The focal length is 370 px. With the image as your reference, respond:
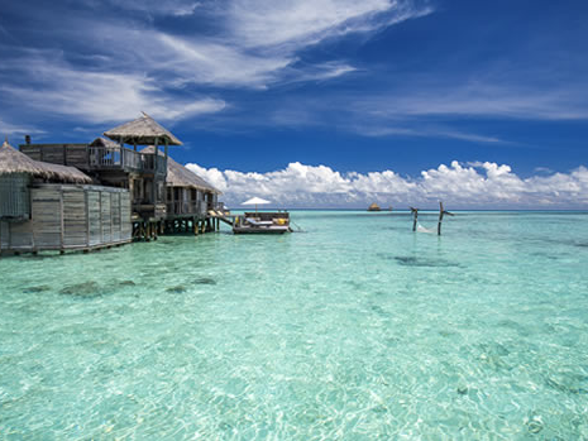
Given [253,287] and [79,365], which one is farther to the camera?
[253,287]

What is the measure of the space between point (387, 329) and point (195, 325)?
4020 mm

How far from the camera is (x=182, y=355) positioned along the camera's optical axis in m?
6.39

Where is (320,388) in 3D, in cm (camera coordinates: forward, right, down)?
(526, 38, 238)

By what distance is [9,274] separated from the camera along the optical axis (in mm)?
13191

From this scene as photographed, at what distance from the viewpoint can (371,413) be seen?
458 cm

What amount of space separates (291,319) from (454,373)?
379 cm

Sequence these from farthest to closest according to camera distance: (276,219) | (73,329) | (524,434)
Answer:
(276,219), (73,329), (524,434)

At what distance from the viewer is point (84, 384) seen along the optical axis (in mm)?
5341

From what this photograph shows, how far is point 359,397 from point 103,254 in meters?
16.7

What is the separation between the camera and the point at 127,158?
71.3 feet

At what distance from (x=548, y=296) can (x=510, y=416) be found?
24.9 feet

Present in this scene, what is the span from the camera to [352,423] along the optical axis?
172 inches

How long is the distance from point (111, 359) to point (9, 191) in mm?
13747

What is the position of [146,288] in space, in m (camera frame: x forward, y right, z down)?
(11.24, -4.36, 2.03)

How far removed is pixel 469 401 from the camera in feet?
15.8

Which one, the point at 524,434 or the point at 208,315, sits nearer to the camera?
the point at 524,434

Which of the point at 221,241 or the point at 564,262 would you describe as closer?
the point at 564,262

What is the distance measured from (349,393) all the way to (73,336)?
17.5ft

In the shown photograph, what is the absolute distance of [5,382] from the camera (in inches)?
214

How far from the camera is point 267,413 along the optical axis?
4.65m

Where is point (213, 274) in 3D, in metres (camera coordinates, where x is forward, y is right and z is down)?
(13.74, -2.93, 1.99)

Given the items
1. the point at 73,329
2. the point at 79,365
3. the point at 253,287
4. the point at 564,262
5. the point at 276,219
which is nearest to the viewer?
the point at 79,365
